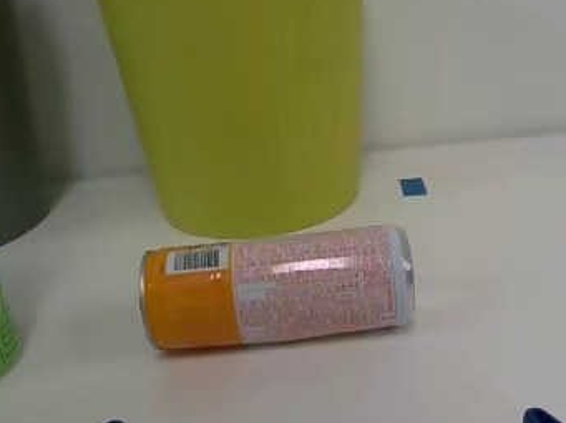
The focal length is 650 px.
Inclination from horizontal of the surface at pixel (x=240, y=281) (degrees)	52
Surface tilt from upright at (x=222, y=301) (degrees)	17
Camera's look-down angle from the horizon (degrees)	22
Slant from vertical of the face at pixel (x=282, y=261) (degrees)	60
